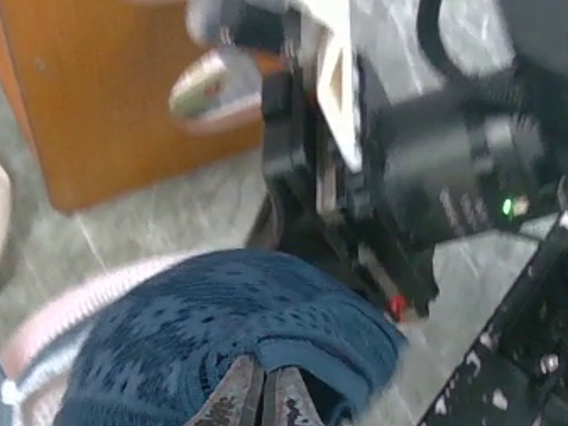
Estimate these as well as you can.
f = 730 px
[request] How far from the camera would you say pixel 545,333 is (cm)? Digits only.
[reply] 49.0
[request] How far from the camera would you say pixel 68,262 is (cm)? Digits only.
[reply] 46.6
[request] How far from the camera would you say pixel 4,9 is (cm)? Digits only.
[reply] 30.2
[request] How far from the camera would you say pixel 393,273 is (cm)? Digits only.
[reply] 26.9
[request] How far from the camera would you say pixel 300,249 is (cm)? Digits only.
[reply] 28.1
[request] How far from the camera would you say pixel 398,29 is (cm)? Digits only.
[reply] 59.5
[request] the camera and pixel 159,198 less than 89 cm apart? (yes/no)
[reply] Yes
[request] How much distance lies between pixel 159,198 and pixel 68,262, point to point (cm)? Digits only.
[reply] 7.4
